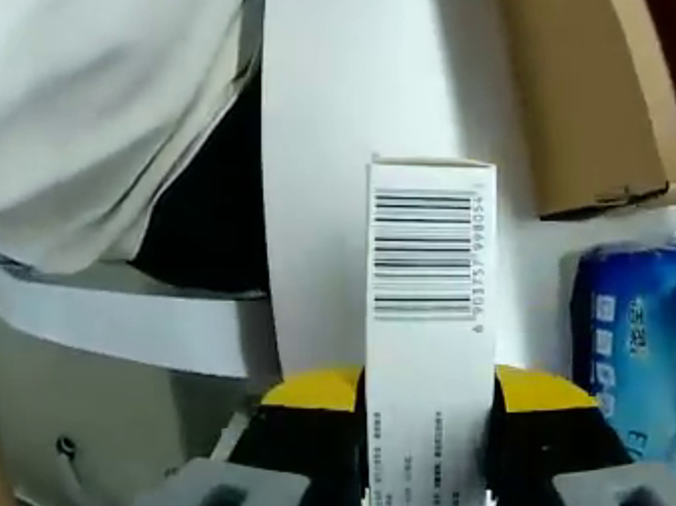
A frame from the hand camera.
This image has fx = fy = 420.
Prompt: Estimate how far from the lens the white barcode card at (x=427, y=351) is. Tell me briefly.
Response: In camera coordinates, the white barcode card at (x=427, y=351) has a depth of 8.2 cm.

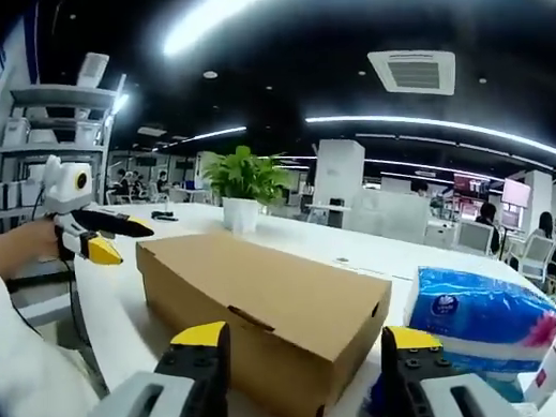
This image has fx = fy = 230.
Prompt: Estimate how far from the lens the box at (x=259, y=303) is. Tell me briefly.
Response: In camera coordinates, the box at (x=259, y=303) has a depth of 14.8 cm.

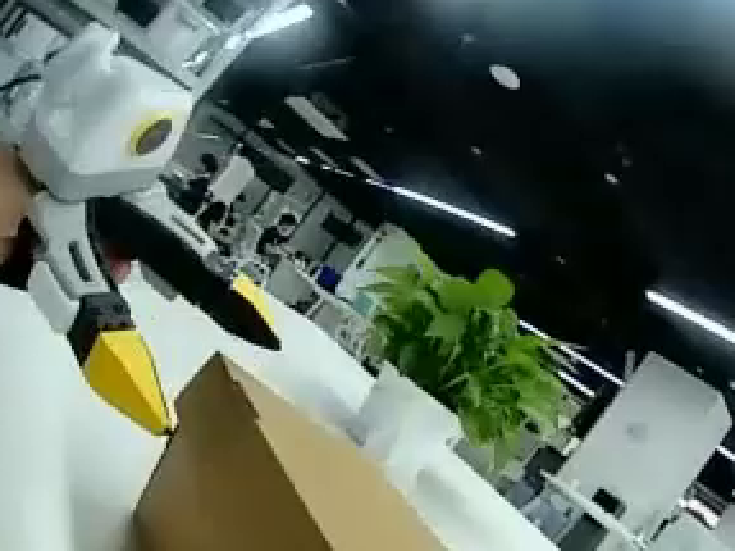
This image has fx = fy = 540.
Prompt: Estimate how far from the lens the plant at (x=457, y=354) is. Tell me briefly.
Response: In camera coordinates, the plant at (x=457, y=354) has a depth of 73.7 cm.

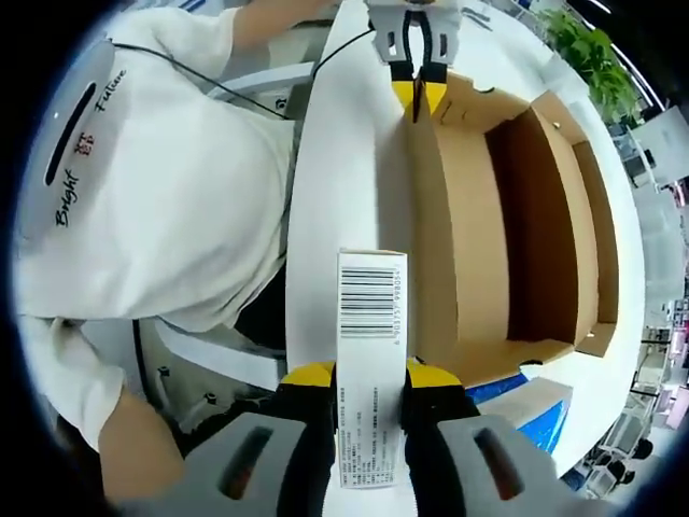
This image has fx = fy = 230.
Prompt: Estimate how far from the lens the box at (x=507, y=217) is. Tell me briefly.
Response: In camera coordinates, the box at (x=507, y=217) has a depth of 24.1 cm.

